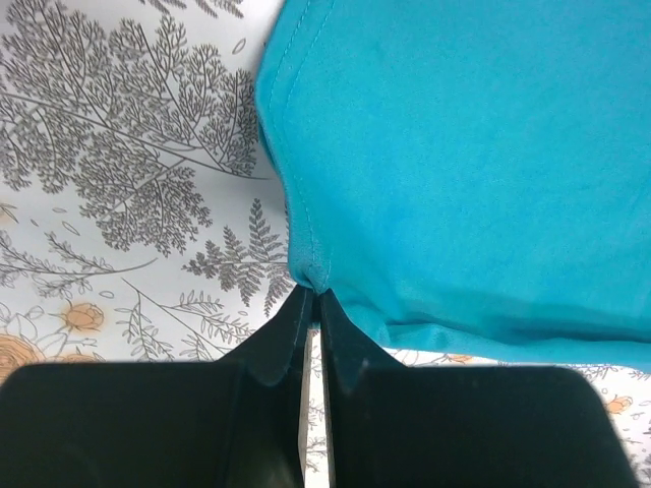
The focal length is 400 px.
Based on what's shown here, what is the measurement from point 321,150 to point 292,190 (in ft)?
0.078

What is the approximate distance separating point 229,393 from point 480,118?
18.9 cm

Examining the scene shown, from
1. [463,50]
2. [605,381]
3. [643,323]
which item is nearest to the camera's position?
[463,50]

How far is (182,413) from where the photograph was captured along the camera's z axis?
3.1 cm

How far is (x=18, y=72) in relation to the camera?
0.161 m

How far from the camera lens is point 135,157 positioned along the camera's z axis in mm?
180

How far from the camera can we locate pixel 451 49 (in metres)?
0.170

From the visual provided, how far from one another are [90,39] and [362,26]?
0.110 metres

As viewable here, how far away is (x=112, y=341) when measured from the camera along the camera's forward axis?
0.729ft

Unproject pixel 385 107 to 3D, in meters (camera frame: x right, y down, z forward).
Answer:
(0.030, -0.063, 0.179)

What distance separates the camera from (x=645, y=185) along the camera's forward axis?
8.08 inches

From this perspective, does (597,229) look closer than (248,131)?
No

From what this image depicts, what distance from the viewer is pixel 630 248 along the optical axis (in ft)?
0.721

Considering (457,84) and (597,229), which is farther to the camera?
(597,229)

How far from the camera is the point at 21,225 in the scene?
189 millimetres

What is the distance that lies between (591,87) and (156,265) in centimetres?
22.7

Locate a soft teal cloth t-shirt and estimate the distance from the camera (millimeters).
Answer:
[458, 153], 192 millimeters

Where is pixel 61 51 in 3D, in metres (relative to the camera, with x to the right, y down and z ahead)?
(-0.103, -0.079, 0.159)
